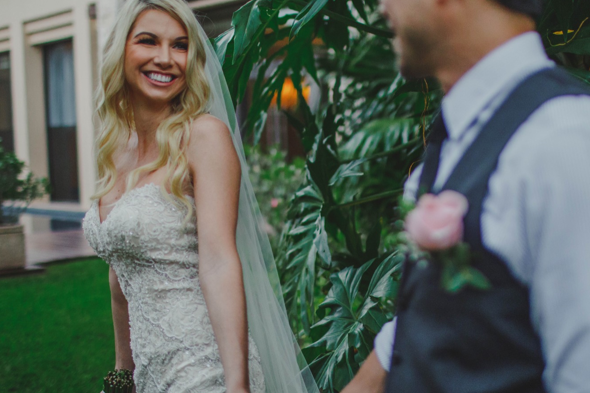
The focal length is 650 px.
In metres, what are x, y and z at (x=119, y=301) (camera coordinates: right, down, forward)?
(-0.56, 0.34, 2.15)

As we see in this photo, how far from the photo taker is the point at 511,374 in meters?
0.80

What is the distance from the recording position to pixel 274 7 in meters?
2.26

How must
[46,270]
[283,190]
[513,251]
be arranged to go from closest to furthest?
[513,251] → [283,190] → [46,270]

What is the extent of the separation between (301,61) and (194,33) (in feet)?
3.27

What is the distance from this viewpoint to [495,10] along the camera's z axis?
845 millimetres

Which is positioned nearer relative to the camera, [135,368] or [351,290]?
[135,368]

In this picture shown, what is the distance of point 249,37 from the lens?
2.29 meters

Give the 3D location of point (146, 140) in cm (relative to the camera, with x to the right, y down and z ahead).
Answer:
(-46, -17, 206)

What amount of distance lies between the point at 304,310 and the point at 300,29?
116 centimetres

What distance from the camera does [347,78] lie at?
4219 mm

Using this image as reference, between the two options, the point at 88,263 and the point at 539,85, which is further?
the point at 88,263

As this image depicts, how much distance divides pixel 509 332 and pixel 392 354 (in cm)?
23

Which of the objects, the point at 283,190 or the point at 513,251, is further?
the point at 283,190

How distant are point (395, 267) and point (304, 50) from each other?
48.2 inches

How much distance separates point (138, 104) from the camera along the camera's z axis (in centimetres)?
207

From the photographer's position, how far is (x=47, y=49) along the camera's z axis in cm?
1625

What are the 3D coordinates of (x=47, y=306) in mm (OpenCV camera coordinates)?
(-2461, 1095, 6706)

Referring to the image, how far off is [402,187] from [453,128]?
2128mm

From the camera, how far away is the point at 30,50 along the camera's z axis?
1624 cm

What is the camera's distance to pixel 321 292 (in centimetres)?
477

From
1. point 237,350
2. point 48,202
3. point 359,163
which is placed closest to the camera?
point 237,350

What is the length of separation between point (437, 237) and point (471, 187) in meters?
0.09
